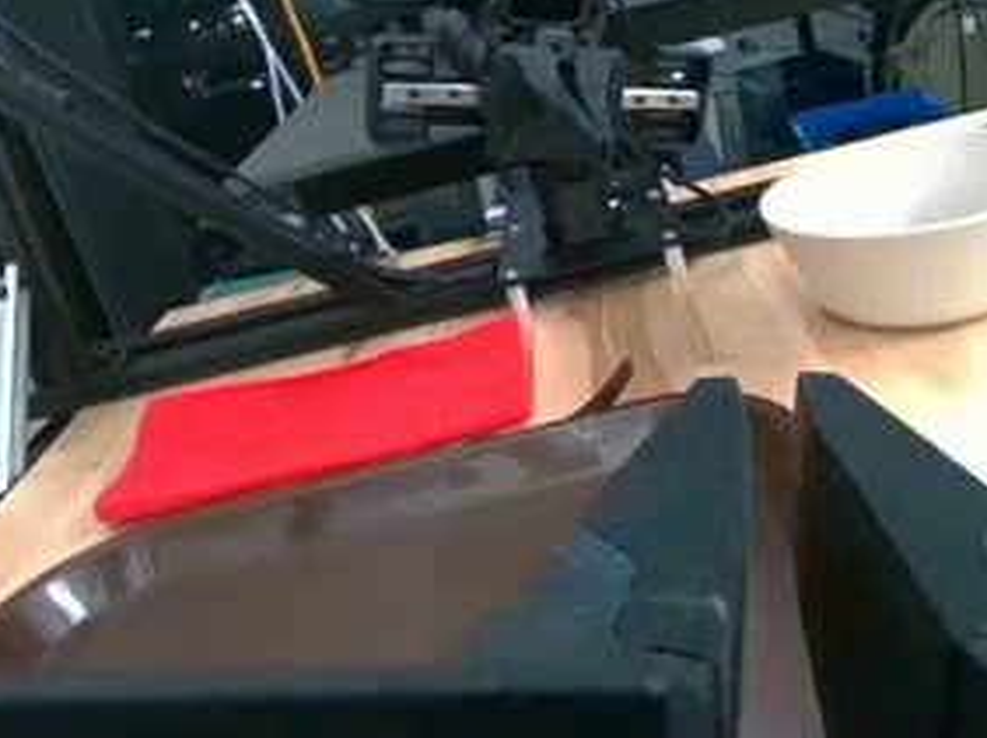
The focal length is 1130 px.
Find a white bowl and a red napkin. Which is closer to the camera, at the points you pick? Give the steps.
White bowl: at (929, 271), depth ≈ 55.6 cm
Red napkin: at (253, 435), depth ≈ 63.2 cm
Depths: 55.6 < 63.2
Closer to the camera: white bowl
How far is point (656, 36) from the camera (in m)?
1.114
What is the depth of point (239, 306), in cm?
86.7
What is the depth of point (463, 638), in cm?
42.0
